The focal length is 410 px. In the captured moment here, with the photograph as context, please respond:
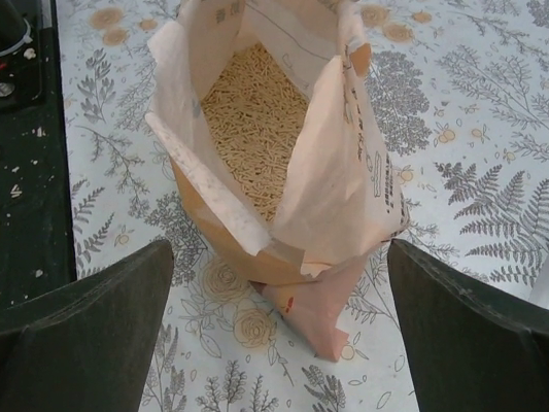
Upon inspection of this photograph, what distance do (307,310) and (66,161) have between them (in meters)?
0.27

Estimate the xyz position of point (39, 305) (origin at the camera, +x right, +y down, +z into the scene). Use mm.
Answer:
(-51, 21, 88)

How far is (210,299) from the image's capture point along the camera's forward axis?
29.0 centimetres

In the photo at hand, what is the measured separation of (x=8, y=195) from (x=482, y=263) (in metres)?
0.39

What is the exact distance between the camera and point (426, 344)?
4.35 inches

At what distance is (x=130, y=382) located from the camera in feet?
0.37

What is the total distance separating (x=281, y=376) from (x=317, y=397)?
26 mm

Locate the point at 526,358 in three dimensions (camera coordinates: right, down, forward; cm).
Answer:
(4.1, 2.5, 6.5)

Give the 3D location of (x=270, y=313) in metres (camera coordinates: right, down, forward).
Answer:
(-0.003, 0.074, 0.281)

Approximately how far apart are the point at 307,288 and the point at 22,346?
186 millimetres

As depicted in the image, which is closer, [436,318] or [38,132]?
[436,318]

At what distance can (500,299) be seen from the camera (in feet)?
0.29

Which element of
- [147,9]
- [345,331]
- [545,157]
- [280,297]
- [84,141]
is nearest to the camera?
[280,297]

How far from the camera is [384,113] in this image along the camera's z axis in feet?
1.19

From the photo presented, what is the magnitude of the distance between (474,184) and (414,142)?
6.0 centimetres

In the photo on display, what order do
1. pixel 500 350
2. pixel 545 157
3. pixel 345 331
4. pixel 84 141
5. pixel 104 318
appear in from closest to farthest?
pixel 500 350 < pixel 104 318 < pixel 345 331 < pixel 545 157 < pixel 84 141

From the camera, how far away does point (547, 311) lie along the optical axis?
0.275 ft

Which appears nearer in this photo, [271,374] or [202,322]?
[271,374]

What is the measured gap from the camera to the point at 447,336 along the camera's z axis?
0.10 m

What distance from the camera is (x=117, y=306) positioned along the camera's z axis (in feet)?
0.34

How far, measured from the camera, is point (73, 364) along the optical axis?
82 millimetres

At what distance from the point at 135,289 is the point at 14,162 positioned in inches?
13.01
